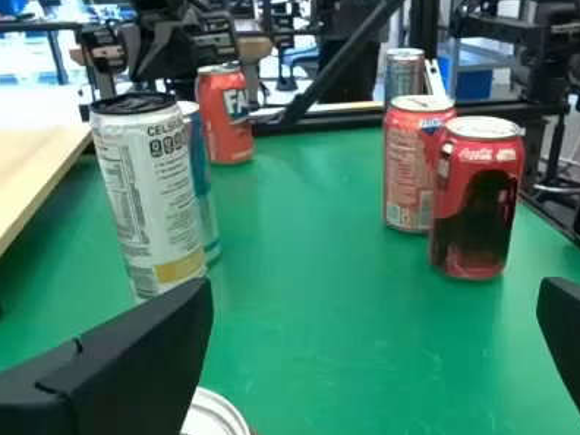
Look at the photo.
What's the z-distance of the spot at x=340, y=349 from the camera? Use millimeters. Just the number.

323

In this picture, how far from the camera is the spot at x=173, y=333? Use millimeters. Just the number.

88

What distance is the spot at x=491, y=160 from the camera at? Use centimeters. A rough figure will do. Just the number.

32

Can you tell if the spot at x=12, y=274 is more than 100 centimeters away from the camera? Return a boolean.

false

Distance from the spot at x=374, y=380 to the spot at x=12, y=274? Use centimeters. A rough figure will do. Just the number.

33

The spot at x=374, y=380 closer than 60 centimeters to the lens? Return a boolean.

true

